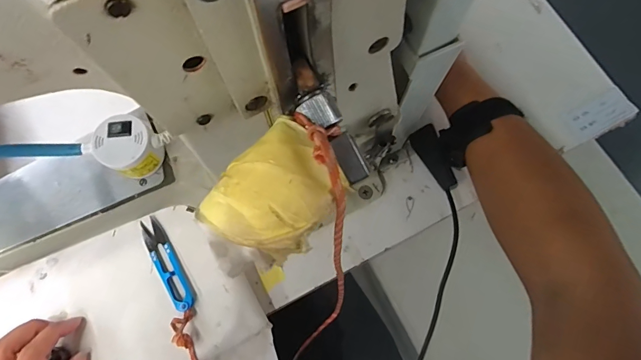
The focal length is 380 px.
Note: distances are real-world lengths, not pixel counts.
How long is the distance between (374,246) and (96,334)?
29.3 cm

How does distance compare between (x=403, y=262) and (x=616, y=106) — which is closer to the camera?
(x=616, y=106)

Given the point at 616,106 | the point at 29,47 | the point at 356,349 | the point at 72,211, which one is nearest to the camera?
the point at 29,47

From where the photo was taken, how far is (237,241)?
136 millimetres

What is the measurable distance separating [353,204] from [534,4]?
349 millimetres

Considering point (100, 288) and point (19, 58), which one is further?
point (100, 288)

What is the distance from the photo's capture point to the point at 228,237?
0.136 metres

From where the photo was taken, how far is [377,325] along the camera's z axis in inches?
22.82

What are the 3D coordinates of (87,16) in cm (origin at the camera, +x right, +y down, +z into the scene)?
(-5.8, -4.0, 9.5)

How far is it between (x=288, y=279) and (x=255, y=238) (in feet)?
0.920

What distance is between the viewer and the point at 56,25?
93 mm

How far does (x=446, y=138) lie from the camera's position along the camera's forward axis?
398 millimetres

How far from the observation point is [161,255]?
1.272ft

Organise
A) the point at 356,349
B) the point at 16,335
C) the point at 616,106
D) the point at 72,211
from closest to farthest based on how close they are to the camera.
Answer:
the point at 72,211 < the point at 16,335 < the point at 616,106 < the point at 356,349

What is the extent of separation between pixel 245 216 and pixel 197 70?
0.054 metres

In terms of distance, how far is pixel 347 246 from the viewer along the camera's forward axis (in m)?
0.413

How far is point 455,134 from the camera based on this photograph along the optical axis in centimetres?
38.7

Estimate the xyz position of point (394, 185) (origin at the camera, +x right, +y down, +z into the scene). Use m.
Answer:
(0.083, 0.006, 0.429)

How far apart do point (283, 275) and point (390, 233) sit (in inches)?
4.84

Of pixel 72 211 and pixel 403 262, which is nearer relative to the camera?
pixel 72 211

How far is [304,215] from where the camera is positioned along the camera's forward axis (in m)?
0.140

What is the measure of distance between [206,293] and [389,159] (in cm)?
24.1

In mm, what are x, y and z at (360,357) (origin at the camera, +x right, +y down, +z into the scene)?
(58, 261, 561)
